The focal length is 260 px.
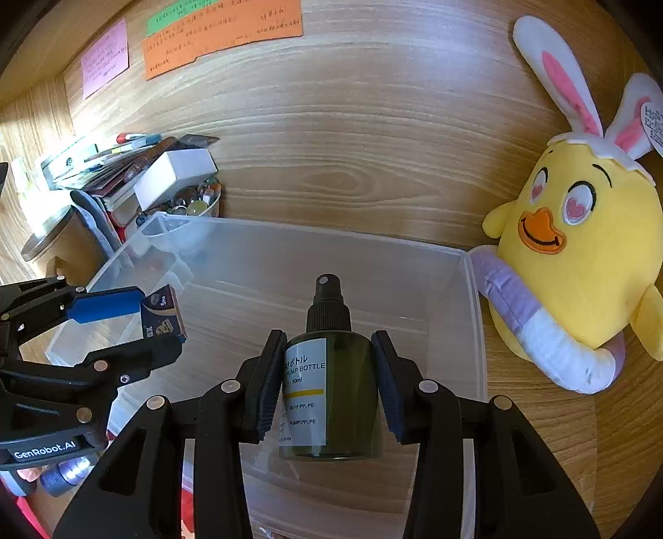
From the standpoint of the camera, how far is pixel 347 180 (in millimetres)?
244

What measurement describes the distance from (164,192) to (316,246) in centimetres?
17.7

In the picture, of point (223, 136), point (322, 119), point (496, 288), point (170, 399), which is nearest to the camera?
point (496, 288)

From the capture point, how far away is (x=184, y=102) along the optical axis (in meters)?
0.21

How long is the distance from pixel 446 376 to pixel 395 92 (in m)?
0.22

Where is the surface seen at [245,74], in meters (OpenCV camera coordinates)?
(-0.078, -0.194, 0.182)

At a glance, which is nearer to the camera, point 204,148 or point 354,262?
point 354,262

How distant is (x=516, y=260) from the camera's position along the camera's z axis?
134 mm

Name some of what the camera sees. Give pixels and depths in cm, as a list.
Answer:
- wood-grain desk (373,145): 21.2 cm

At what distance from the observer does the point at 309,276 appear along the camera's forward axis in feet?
0.62

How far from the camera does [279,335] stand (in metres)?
0.11

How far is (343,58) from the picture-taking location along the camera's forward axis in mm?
158

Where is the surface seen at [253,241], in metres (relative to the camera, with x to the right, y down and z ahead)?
(-0.053, -0.025, 0.180)

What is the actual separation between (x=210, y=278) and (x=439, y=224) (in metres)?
0.24

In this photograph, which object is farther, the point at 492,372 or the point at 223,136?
the point at 223,136

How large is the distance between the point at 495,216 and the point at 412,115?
12.3 centimetres

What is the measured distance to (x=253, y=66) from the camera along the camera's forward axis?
0.17m

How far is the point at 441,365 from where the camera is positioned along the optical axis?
0.486 feet
